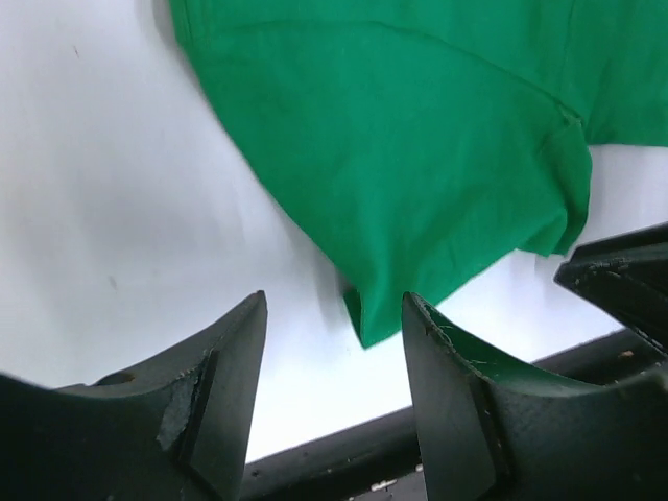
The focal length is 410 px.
relative depth the spot at pixel (591, 382) wrt the spot at pixel (304, 191) ... 13.1 centimeters
relative depth the spot at pixel (563, 103) wrt the spot at pixel (111, 346) ... 7.1 centimeters
relative depth the spot at pixel (380, 431) wrt the spot at pixel (249, 410) ... 9.9 centimeters
viewer distance to the spot at pixel (597, 273) ... 21.1 centimeters
the spot at pixel (380, 431) / the spot at pixel (249, 410) distance ... 12.2 centimeters
distance between the spot at pixel (563, 103) and the spot at pixel (304, 191) ... 15.8 centimeters
3D dist the spot at pixel (111, 346) to the spot at pixel (591, 382) ... 32.1 centimeters
